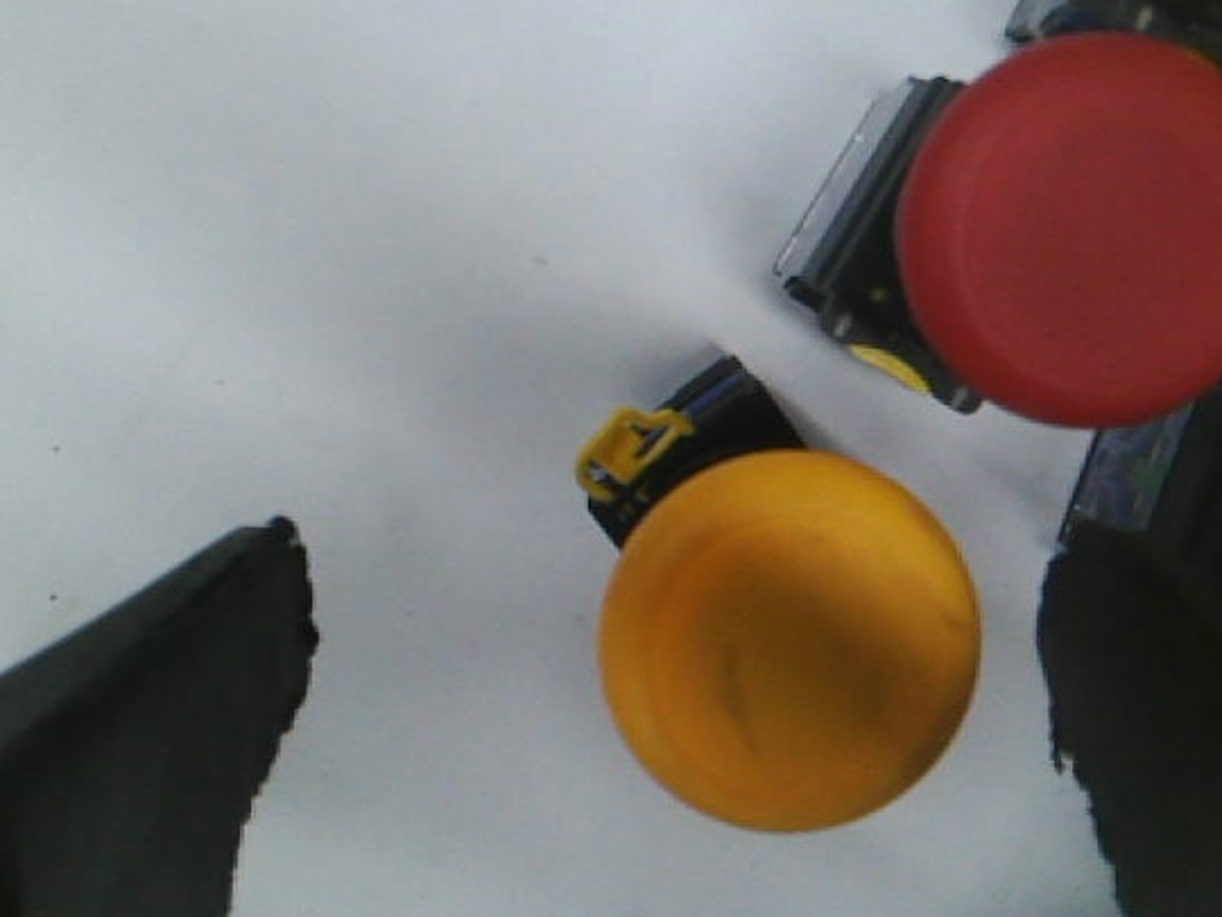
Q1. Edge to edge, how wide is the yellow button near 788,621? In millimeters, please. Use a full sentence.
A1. To grasp the yellow button near 788,621, the gripper must open about 38 mm.

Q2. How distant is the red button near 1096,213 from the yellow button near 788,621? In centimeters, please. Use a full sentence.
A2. The segment joining the yellow button near 788,621 and the red button near 1096,213 has a length of 5.0 cm.

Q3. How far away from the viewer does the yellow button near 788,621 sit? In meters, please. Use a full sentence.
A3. The range from the camera to the yellow button near 788,621 is 0.111 m.

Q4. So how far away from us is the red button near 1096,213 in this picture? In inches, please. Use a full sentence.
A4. The camera sees the red button near 1096,213 at a depth of 4.2 in.

